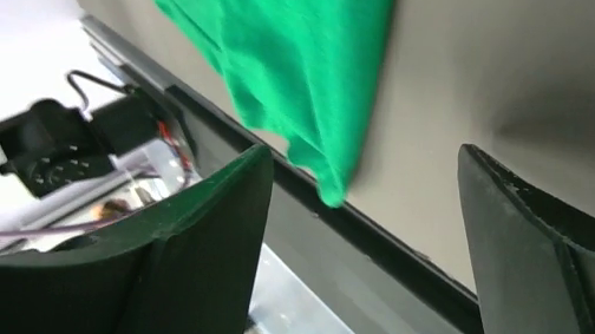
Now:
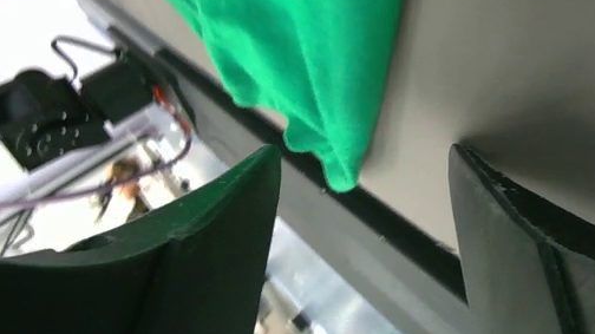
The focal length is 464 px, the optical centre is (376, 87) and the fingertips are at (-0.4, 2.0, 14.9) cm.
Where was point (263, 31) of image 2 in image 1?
[274, 60]
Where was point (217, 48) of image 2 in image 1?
[233, 76]
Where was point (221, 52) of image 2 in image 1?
[235, 79]
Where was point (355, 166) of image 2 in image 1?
[346, 178]
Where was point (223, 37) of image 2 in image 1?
[239, 65]
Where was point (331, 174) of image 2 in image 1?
[324, 190]
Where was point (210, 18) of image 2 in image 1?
[229, 48]
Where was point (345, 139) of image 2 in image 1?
[338, 151]
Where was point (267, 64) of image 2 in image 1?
[274, 89]
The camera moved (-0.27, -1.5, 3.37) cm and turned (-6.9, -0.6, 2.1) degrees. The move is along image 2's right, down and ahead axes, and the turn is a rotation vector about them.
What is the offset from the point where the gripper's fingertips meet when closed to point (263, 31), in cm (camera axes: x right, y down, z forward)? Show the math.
Match in image 1: (274, 60)
Lens distortion: small
With the camera's turn undone = (274, 60) rotated by (6.9, 0.6, -2.1) degrees = (276, 7)
Shift in y = 7 - 31 = -24 px
Pixels from centre = 7 - 87 = -80 px
Depth = (focal length * move down - pixels from centre * move ahead) / shift = (464 * (-1.5) - (-80) * 3.37) / (-24) = (-696 - (-269.6)) / (-24) = -426.4 / (-24) = 17.8 cm
Right of the camera = (x - centre x) * depth / focal length = (263 - 376) * 17.8 / 464 = -4.3 cm
Down from the camera = (y - centre y) * depth / focal length = (31 - 87) * 17.8 / 464 = -2.1 cm
From the fingertips = (right, down, depth) - fingertips = (-4.3, -2.1, 17.8) - (-0.4, 2.0, 14.9) = (-3.9, -4.1, 2.9) cm
Would the fingertips close on that exact spot? no
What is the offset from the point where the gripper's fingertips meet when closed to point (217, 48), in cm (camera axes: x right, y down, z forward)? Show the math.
Match in image 1: (233, 76)
Lens distortion: small
With the camera's turn undone = (233, 76) rotated by (6.9, 0.6, -2.1) degrees = (236, 25)
Shift in y = 25 - 48 = -23 px
Pixels from centre = 25 - 87 = -62 px
Depth = (focal length * move down - pixels from centre * move ahead) / shift = (464 * (-1.5) - (-62) * 3.37) / (-23) = (-696 - (-208.94)) / (-23) = -487.06 / (-23) = 21.2 cm
Right of the camera = (x - centre x) * depth / focal length = (217 - 376) * 21.2 / 464 = -7.3 cm
Down from the camera = (y - centre y) * depth / focal length = (48 - 87) * 21.2 / 464 = -1.8 cm
From the fingertips = (right, down, depth) - fingertips = (-7.3, -1.8, 21.2) - (-0.4, 2.0, 14.9) = (-6.9, -3.8, 6.3) cm
Would the fingertips close on that exact spot? no
